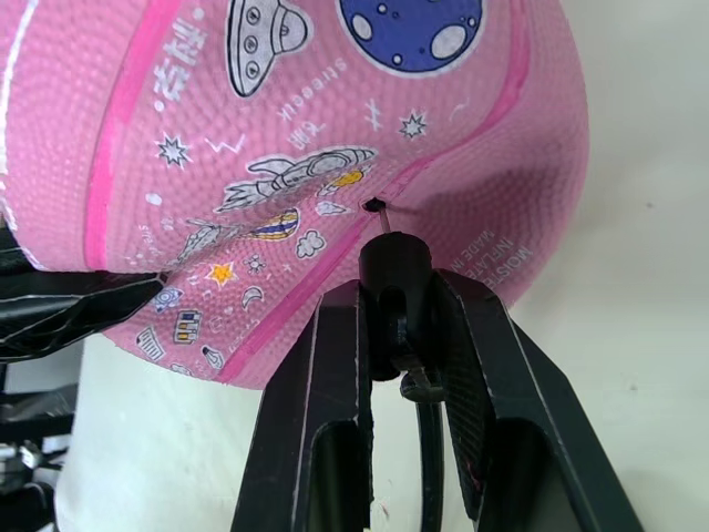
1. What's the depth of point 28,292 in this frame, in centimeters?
Looks like 9.9 centimeters.
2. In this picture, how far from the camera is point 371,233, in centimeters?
Looks like 12.3 centimeters.
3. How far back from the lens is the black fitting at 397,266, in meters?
0.089 meters.
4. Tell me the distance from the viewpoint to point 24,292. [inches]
I'd say 3.9 inches.
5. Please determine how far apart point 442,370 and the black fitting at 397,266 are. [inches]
Just about 0.9 inches.
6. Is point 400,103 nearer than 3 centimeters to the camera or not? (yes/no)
no
